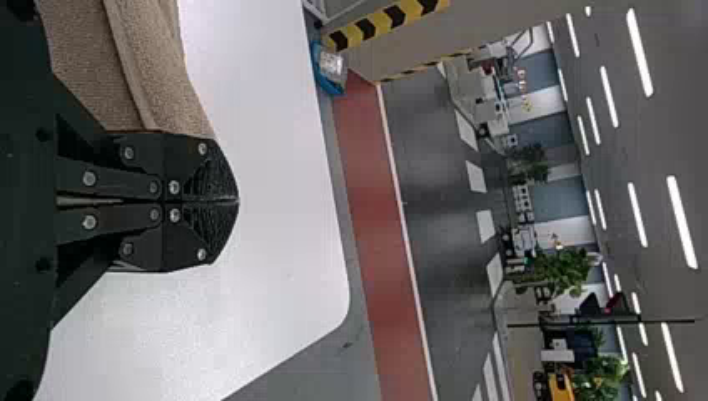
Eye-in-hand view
The surface at <348, 104> lies at a distance from the surface at <675, 22> of about 3.99 m.
In this image, the surface at <441, 162> is behind the surface at <299, 213> by roughly 4.31 m.
Along the camera's viewing axis, the surface at <373, 117> is 2.87 m out.
